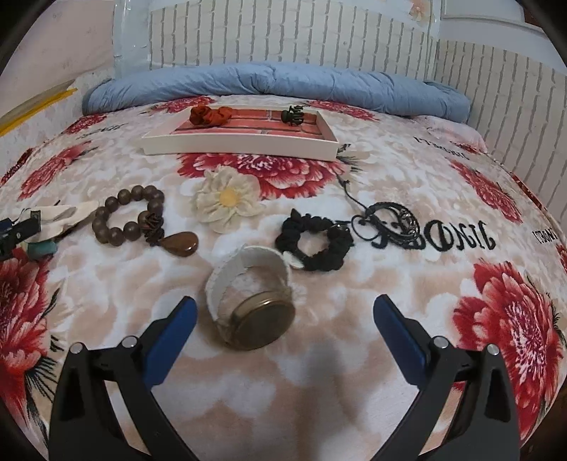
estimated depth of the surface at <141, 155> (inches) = 12.1
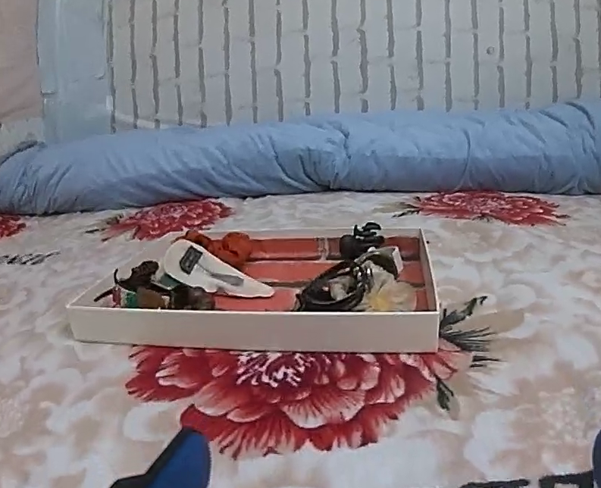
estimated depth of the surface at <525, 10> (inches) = 44.7
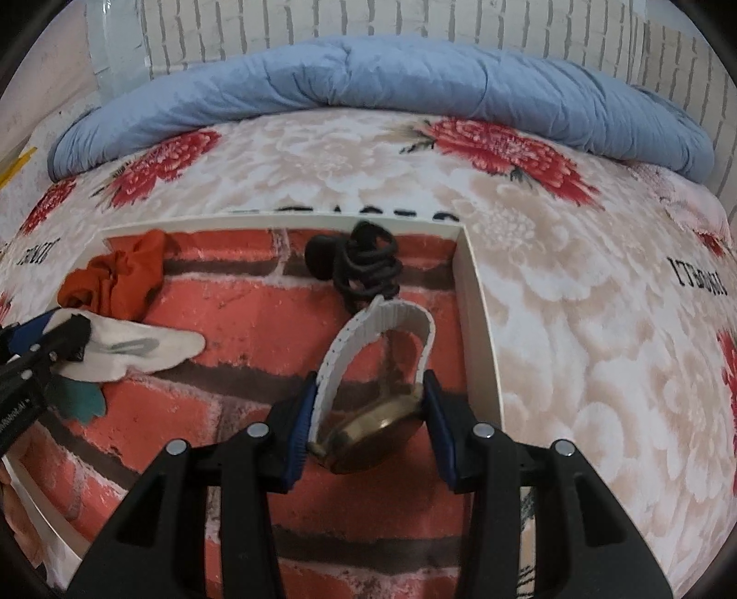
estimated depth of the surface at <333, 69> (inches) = 14.3
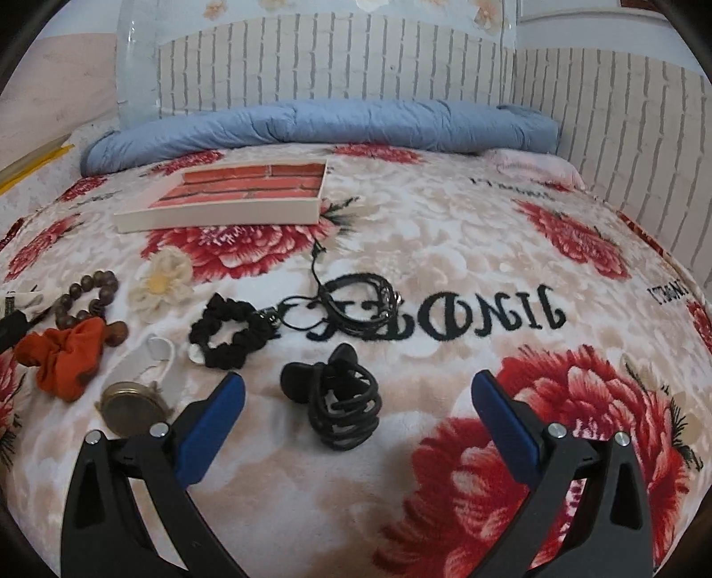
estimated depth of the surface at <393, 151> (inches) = 28.8
